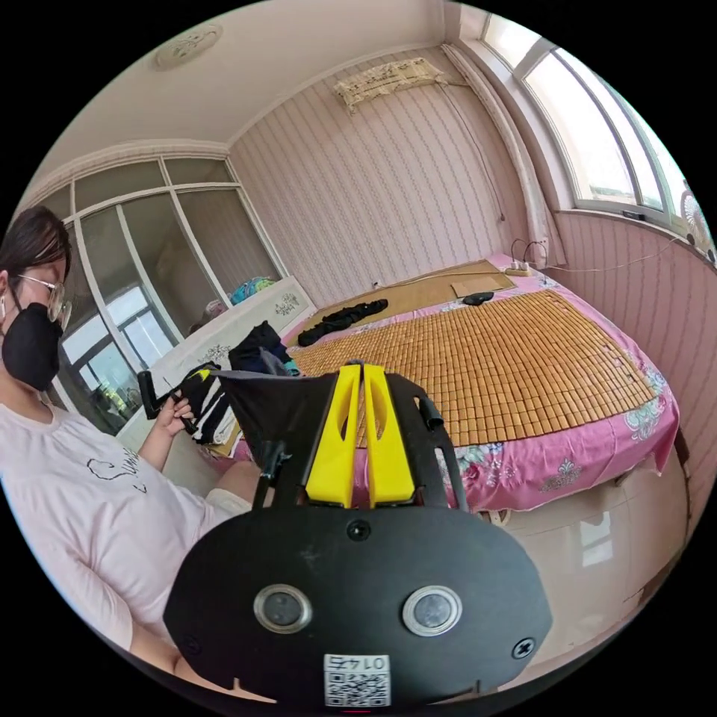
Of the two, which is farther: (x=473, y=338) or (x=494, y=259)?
(x=494, y=259)

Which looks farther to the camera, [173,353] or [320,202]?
[320,202]

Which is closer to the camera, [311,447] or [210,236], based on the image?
[311,447]

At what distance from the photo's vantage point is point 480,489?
388 mm

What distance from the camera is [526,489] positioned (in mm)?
352

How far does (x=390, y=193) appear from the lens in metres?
1.480

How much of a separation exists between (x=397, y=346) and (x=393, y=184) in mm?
1590

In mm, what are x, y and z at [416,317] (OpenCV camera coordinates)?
(327, -277, 1140)

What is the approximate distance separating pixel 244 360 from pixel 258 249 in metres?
1.773

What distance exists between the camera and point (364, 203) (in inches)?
62.61

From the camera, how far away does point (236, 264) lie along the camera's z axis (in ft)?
7.051

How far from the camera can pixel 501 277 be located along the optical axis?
112.1 centimetres

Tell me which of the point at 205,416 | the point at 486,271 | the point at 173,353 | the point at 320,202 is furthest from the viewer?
the point at 320,202

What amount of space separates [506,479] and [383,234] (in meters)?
2.039

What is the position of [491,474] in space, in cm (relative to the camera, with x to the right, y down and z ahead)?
(29.7, 24.2, 37.8)

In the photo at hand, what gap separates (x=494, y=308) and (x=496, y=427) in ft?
2.274

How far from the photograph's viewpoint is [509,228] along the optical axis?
136.3 cm

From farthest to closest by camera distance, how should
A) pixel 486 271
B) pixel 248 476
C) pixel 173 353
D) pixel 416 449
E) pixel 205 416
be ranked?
pixel 486 271
pixel 173 353
pixel 205 416
pixel 248 476
pixel 416 449

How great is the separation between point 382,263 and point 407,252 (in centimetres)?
26.7

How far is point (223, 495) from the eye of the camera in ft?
1.547

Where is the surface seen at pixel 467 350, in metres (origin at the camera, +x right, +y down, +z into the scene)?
(0.404, -0.060, 0.718)

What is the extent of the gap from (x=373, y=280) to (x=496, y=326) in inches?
60.68

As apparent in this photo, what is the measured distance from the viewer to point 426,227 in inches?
63.04
